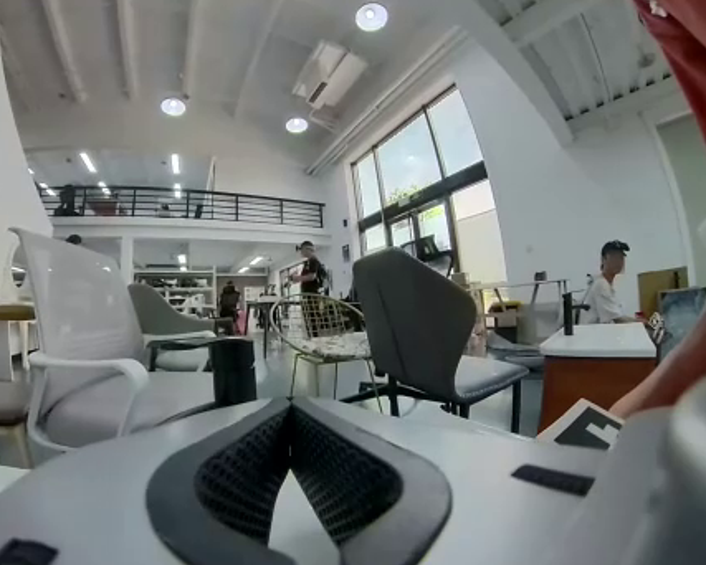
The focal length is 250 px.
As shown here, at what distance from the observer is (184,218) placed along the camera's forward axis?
4204 mm

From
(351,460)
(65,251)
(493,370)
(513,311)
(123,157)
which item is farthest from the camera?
(123,157)

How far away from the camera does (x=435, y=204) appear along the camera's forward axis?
4.419 m

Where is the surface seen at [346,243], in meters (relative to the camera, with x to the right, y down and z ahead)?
(-0.138, -0.906, 5.862)

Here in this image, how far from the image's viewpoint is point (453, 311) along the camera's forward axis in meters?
0.576

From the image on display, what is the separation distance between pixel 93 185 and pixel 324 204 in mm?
5461

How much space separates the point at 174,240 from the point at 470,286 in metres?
5.386

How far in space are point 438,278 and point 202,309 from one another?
5.043 metres

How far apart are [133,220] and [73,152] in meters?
2.124

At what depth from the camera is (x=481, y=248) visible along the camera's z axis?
3876mm

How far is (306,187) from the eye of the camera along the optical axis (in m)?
6.031

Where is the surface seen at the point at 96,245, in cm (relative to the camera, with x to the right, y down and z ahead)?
(-508.5, -76.0, 333.1)

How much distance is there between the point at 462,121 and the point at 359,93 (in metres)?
2.130

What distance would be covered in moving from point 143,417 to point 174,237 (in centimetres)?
502.0

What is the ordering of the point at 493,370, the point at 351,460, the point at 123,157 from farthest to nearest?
the point at 123,157, the point at 493,370, the point at 351,460

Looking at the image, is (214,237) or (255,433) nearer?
(255,433)

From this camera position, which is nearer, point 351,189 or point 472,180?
point 472,180

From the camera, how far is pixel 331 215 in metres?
6.135

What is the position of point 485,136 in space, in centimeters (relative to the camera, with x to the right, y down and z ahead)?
(194.2, -198.7, 319.1)

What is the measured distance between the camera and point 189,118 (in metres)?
3.968

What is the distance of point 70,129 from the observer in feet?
8.026

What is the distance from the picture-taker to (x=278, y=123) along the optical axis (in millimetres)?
5047

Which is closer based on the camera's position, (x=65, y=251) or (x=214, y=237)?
(x=65, y=251)
